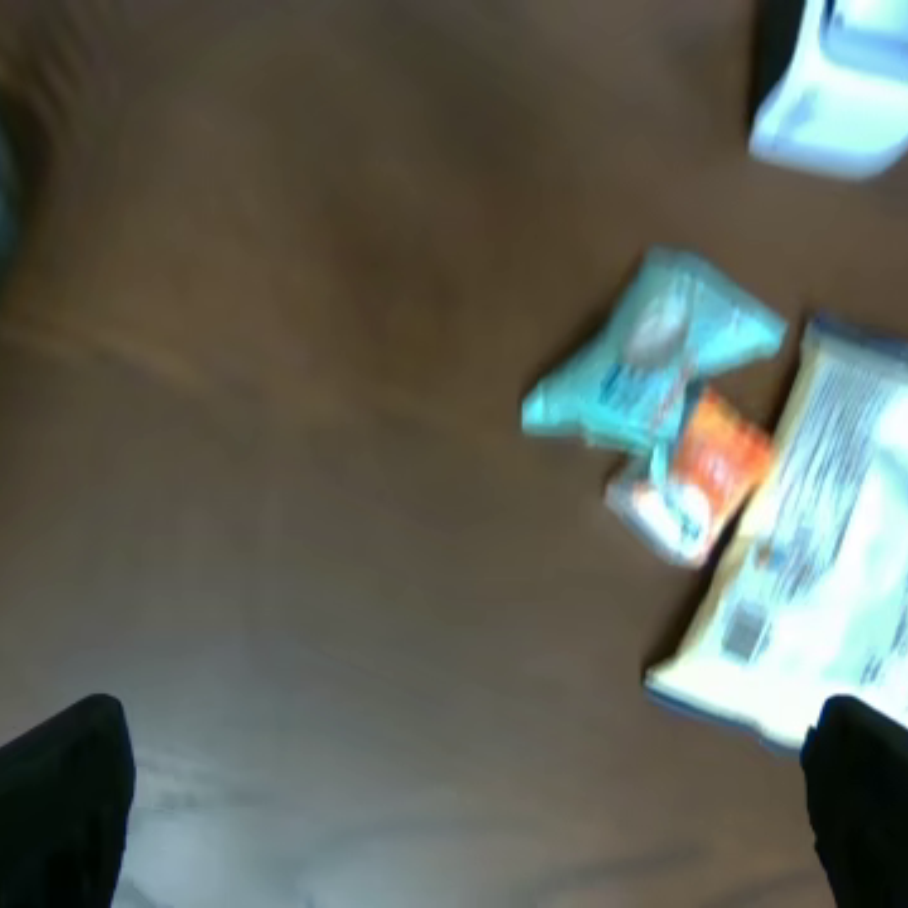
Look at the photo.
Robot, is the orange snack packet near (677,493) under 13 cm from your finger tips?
no
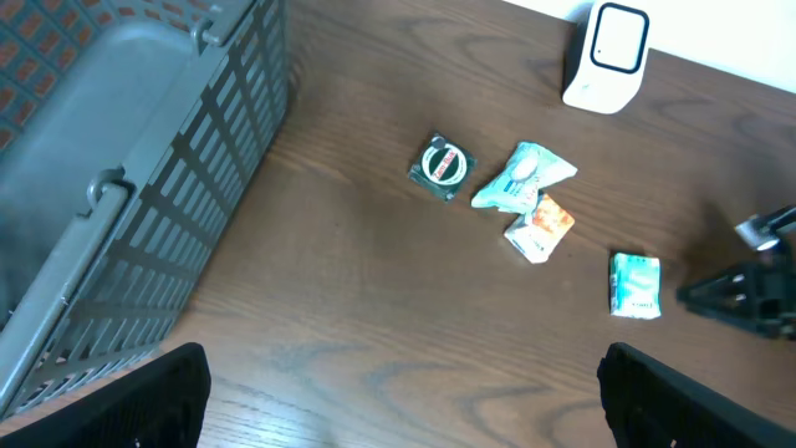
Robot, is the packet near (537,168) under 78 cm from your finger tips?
yes
